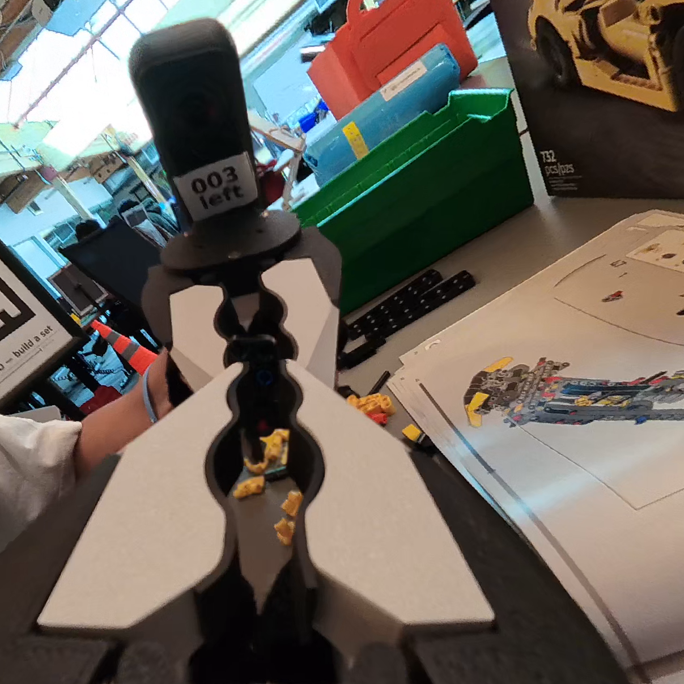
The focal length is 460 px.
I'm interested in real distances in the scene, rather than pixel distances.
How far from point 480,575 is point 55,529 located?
7.0 centimetres

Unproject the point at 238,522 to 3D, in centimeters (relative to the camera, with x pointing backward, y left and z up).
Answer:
(-32.0, 8.0, -13.9)

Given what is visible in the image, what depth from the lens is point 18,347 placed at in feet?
2.278

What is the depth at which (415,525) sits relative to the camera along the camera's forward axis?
7.7 cm

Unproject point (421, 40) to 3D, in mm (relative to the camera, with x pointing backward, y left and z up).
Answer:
(-1300, -170, 712)

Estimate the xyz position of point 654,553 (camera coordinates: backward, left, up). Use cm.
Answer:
(-14.7, -9.3, -6.6)

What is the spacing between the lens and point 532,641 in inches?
2.39

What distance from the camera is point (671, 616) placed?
13.9 cm

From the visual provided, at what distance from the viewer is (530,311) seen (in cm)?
35.2

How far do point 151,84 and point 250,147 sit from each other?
0.052 metres

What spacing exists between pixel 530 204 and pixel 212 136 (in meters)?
0.368

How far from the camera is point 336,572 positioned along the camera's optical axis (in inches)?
2.61

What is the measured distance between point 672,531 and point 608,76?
32.4 cm

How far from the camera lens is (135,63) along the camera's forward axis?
18.9 centimetres

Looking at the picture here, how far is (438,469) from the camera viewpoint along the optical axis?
9.2 cm

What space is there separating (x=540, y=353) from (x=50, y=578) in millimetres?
298

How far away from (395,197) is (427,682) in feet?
1.496

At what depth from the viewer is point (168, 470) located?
83mm
